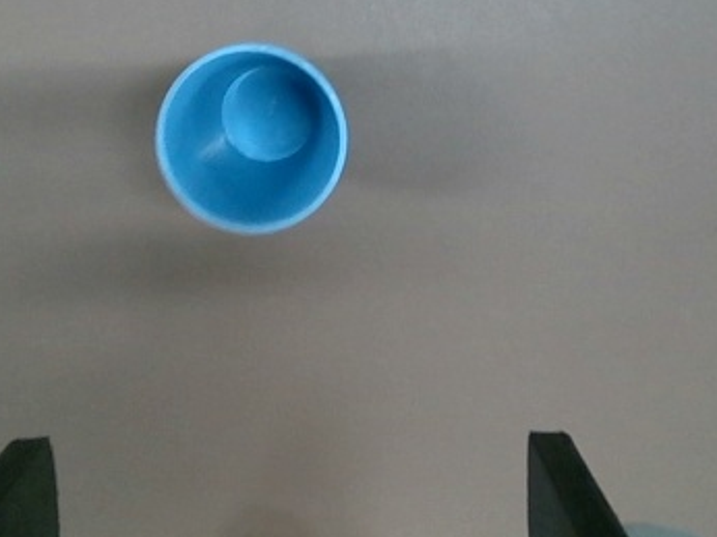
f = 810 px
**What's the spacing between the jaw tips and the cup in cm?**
29.4 centimeters from the fingertips.

